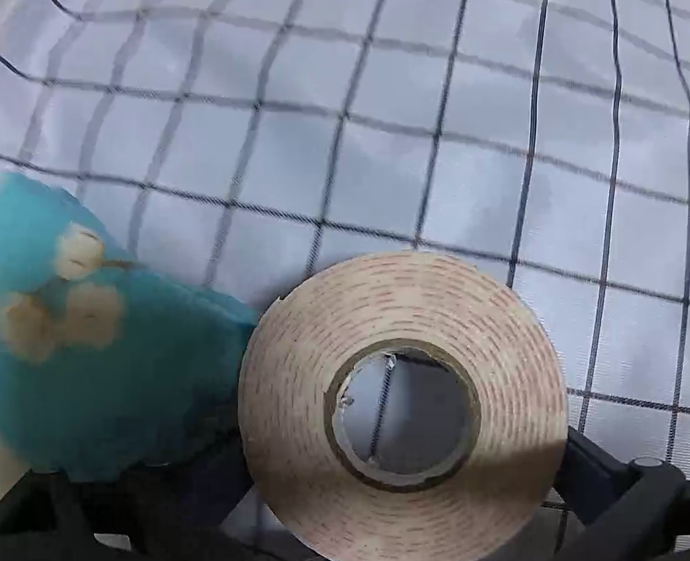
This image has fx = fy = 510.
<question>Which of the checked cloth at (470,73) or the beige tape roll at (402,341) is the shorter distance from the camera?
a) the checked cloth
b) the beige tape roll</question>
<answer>b</answer>
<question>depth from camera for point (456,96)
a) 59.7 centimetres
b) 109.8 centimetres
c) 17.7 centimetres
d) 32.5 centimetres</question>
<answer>c</answer>
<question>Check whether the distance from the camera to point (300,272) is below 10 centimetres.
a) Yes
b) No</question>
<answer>b</answer>
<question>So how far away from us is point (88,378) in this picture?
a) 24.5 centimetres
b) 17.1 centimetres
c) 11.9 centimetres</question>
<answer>c</answer>
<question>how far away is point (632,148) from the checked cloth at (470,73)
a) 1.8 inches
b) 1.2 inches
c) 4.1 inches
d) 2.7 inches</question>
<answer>d</answer>
